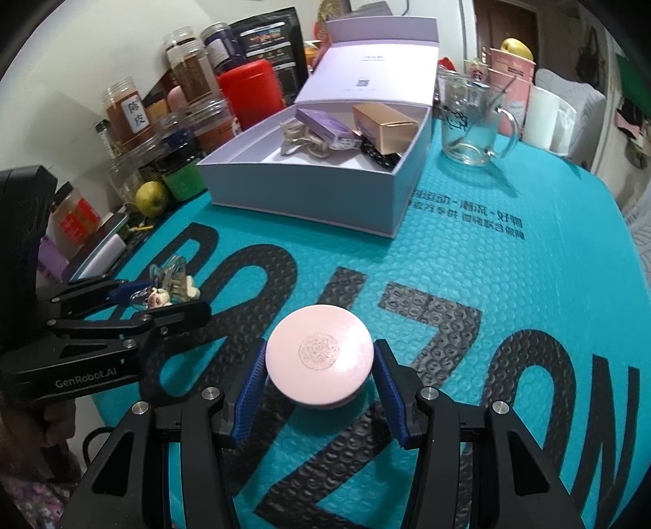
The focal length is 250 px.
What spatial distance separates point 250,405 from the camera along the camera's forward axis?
0.272 ft

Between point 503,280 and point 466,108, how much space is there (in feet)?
0.655

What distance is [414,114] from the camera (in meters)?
0.277

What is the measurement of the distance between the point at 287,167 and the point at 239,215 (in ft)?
0.305

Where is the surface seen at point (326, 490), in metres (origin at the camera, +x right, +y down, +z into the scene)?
(0.003, 0.111, 0.096)

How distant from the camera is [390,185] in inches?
6.32

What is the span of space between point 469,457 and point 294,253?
0.630ft

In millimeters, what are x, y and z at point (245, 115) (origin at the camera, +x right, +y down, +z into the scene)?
(-121, -262, 329)

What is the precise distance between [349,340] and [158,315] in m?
0.106

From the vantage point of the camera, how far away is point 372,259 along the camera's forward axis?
0.186m

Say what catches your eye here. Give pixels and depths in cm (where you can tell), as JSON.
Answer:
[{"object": "round pink case", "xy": [320, 354], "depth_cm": 10.6}, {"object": "white box", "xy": [301, 195], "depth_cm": 20.8}, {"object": "glass mug", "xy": [472, 122]}]

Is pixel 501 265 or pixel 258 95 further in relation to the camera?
pixel 258 95

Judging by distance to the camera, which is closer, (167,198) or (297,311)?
(297,311)

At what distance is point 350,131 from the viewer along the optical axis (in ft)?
0.935

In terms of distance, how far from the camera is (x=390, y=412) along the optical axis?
0.078 metres

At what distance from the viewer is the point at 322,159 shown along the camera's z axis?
0.978 feet

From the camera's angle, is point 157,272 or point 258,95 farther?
point 258,95

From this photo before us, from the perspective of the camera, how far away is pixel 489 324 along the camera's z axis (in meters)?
0.136
